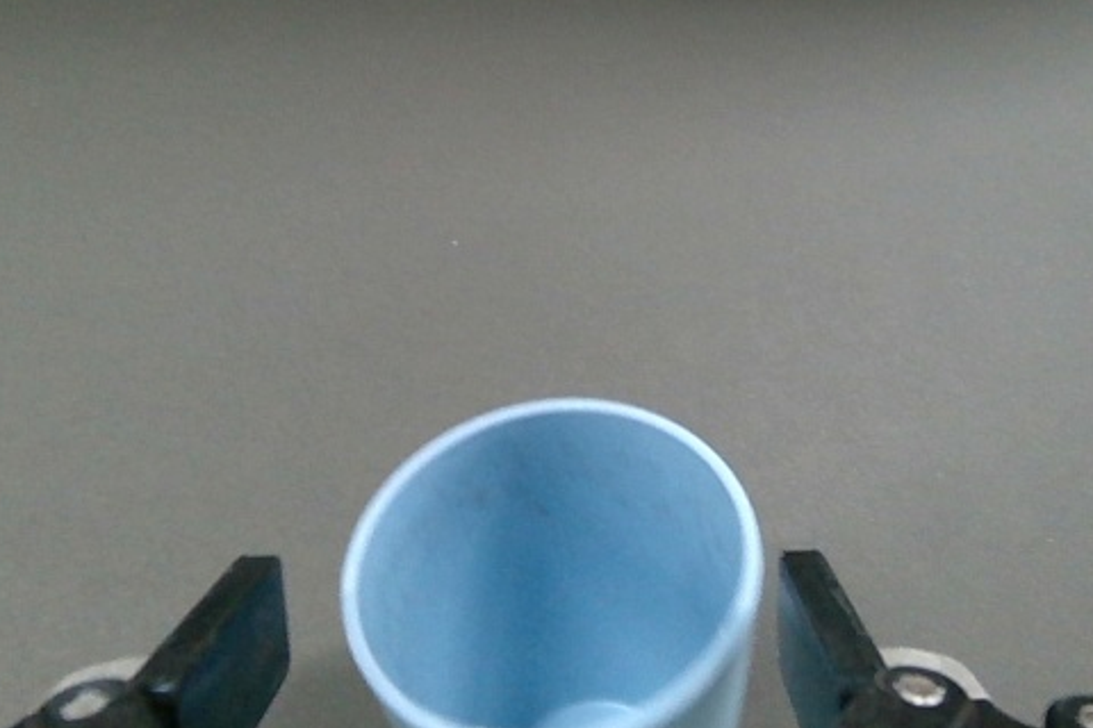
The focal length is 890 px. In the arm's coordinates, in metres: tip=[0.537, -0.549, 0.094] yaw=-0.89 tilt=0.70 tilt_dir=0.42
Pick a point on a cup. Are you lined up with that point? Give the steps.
Cup: pixel (549, 576)
Spot straight below the gripper: (501, 665)
Gap right in the picture ≈ 0.009 m
Gap up in the picture ≈ 0.017 m
Picture right, in the arm's axes = (cos(yaw), sin(yaw)) = (cos(-0.89), sin(-0.89)) = (0.629, -0.777)
Picture up, in the arm's axes = (-sin(yaw), cos(yaw)) = (0.777, 0.629)
Move = gap right * picture right + gap up * picture up = 0.009 * (0.629, -0.777) + 0.017 * (0.777, 0.629) = (0.019, 0.004) m
Target = tip + move = (0.537, -0.549) + (0.019, 0.004) = (0.556, -0.545) m
Length of the move = sqrt(0.019^2 + 0.004^2) = 0.019 m
Lined up (within 0.02 m)? 0.019 < 0.02, so yes
